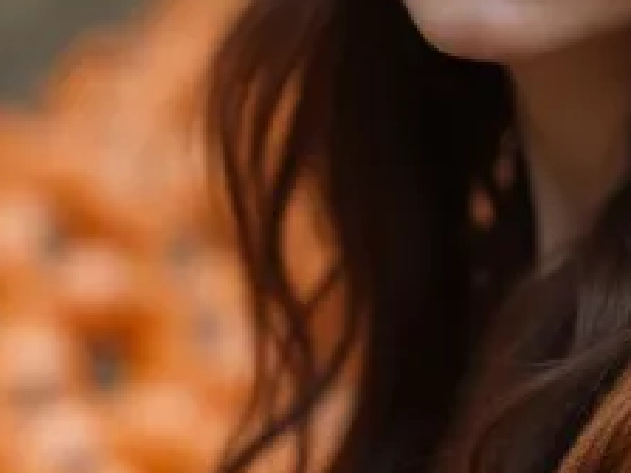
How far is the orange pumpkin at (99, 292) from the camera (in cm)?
543.0
